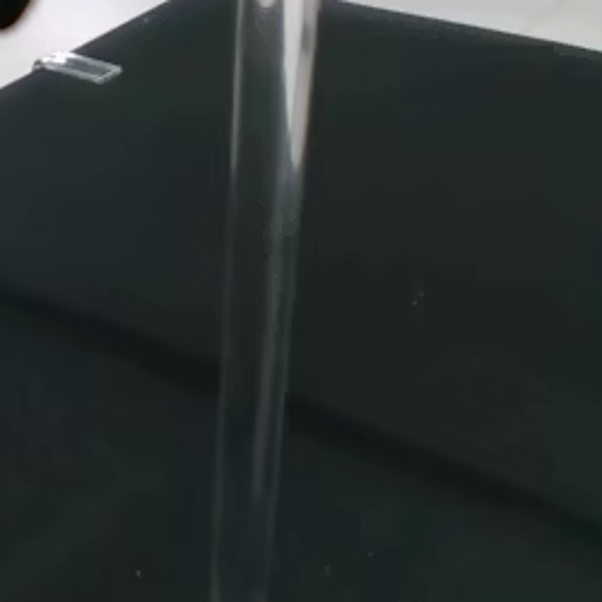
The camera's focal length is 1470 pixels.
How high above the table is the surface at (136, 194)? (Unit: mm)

0 mm

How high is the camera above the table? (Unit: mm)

310 mm

